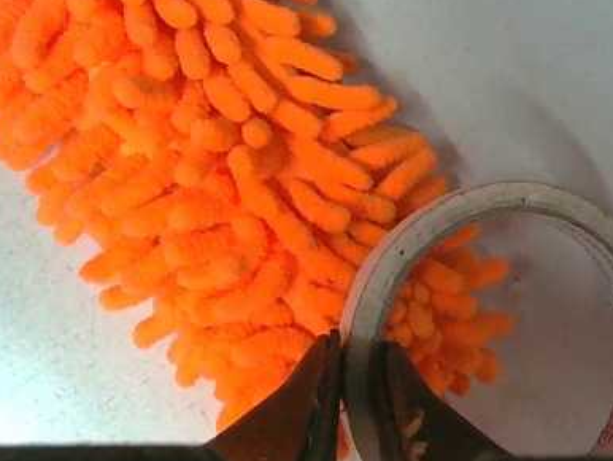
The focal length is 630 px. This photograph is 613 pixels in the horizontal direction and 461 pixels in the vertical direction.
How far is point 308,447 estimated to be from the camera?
3.31 inches

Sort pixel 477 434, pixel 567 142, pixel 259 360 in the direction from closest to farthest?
pixel 477 434, pixel 259 360, pixel 567 142

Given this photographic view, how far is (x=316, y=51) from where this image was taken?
0.164 m

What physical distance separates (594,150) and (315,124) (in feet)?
0.350

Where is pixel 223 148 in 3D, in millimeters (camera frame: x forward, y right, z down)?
(156, -20, -20)

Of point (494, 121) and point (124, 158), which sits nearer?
point (124, 158)

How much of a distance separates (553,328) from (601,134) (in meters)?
0.069

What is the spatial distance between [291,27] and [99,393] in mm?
115

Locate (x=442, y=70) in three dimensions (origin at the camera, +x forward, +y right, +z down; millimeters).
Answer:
(207, 45, -52)

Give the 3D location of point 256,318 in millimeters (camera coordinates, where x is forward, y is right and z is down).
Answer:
(156, -12, 22)

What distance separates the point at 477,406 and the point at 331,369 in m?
0.090

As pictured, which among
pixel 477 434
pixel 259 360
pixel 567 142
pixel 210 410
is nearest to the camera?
pixel 477 434

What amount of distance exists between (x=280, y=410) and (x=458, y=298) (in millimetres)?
76

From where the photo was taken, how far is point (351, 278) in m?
0.154

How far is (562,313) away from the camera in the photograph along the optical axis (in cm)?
20.2

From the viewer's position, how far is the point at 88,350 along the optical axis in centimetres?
18.6

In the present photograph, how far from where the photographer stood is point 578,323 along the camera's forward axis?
20.2 centimetres

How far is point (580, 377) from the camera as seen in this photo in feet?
0.656

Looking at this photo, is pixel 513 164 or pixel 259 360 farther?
pixel 513 164

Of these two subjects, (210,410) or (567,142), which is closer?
(210,410)

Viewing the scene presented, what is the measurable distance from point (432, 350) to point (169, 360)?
0.249 ft

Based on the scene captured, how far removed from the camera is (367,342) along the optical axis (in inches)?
5.49

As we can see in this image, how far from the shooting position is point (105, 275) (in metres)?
0.165
